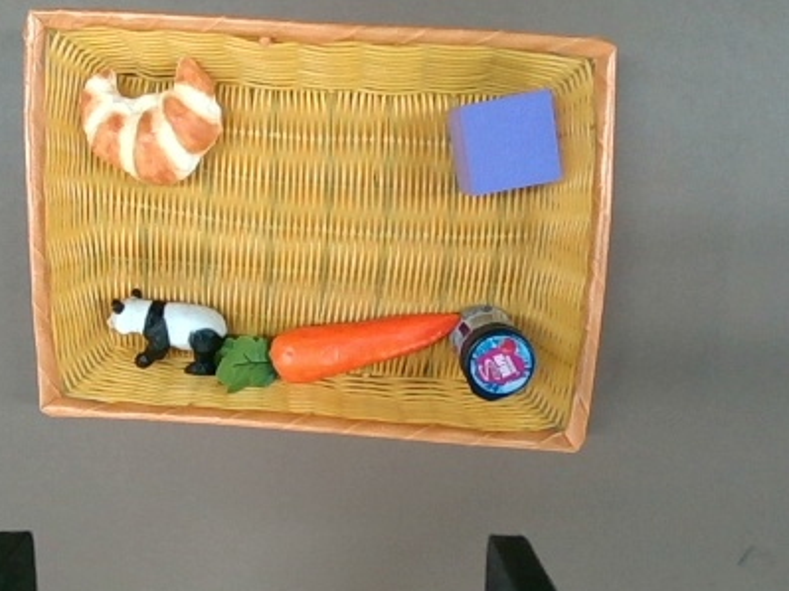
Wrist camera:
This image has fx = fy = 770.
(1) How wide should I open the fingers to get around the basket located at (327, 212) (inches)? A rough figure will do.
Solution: 11 in
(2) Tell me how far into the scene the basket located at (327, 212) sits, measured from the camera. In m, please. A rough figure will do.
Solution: 0.58 m
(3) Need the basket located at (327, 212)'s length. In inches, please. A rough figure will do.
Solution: 16 in
